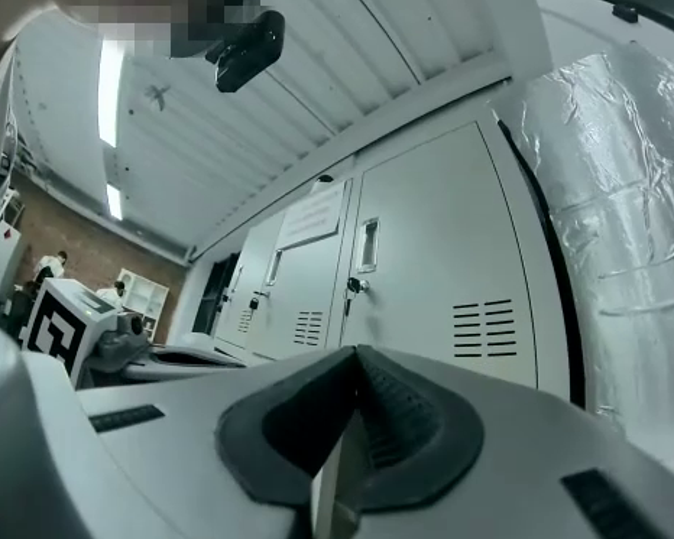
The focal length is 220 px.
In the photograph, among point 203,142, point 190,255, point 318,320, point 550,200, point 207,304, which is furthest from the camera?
point 190,255

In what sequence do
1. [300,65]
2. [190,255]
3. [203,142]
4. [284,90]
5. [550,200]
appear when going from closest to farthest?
[550,200], [300,65], [284,90], [203,142], [190,255]

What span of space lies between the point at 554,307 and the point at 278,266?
21.36 inches

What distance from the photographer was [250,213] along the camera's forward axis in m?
2.363

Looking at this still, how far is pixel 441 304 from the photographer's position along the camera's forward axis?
0.248m

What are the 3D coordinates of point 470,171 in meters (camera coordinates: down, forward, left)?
(-0.144, 0.270, -0.200)

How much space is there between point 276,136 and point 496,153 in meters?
1.763

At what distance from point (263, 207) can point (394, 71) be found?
1.690 meters

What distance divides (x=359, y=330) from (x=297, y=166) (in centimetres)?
182.6

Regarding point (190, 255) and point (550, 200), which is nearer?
point (550, 200)

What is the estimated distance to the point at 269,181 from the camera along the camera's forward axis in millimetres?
2094

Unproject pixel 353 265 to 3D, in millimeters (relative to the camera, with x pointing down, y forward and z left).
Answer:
(-7, 381, -29)

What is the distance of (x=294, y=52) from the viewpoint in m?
0.935

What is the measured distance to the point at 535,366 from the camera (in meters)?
0.155

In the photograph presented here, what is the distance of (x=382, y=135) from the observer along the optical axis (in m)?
1.216

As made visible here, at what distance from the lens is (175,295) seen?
4090 mm

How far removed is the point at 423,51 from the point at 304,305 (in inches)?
56.26

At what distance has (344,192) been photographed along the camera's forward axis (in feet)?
1.582

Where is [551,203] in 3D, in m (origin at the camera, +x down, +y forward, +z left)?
(-0.086, 0.217, -0.304)

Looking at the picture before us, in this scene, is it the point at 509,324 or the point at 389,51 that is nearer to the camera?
the point at 509,324

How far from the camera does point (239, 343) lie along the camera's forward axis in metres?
0.582

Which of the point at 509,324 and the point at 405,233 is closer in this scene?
the point at 509,324

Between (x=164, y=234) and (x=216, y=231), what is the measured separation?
1752mm
